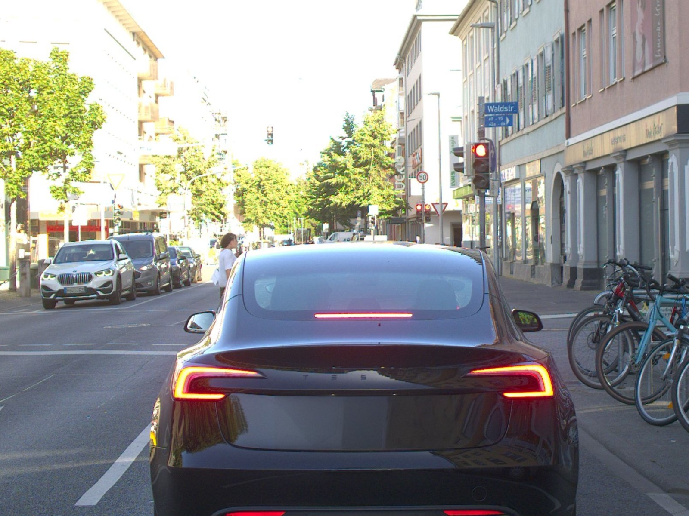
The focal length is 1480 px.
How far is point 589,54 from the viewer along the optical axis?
38757 mm

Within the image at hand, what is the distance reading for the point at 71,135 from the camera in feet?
145

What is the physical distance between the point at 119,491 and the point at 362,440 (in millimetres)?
3383

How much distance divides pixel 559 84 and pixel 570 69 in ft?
3.99

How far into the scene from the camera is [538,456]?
5715 millimetres

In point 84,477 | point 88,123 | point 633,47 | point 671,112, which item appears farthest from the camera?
point 88,123

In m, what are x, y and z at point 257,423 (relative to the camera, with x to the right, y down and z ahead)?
(-0.34, 0.64, 5.79)

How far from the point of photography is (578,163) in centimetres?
4047

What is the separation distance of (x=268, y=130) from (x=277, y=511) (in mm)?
59215

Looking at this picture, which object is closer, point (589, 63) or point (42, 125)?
point (589, 63)

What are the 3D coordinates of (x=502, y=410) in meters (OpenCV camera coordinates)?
(0.59, 0.57, 5.52)

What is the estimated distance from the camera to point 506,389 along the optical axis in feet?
18.9

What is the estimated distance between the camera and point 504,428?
18.7 feet

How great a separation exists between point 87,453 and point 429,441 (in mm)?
5100

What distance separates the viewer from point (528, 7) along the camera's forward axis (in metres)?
50.8

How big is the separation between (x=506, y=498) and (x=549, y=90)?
40303mm

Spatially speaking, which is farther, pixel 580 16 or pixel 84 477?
pixel 580 16

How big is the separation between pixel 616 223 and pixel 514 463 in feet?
105

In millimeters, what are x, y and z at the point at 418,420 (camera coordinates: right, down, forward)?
(289, 630, 5745)

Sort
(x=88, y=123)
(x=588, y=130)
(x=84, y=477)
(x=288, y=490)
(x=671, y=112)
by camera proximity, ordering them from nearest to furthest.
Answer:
1. (x=288, y=490)
2. (x=84, y=477)
3. (x=671, y=112)
4. (x=588, y=130)
5. (x=88, y=123)

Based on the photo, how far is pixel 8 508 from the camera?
8.23 m

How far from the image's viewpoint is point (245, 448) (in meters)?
5.77

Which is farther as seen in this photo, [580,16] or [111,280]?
[580,16]
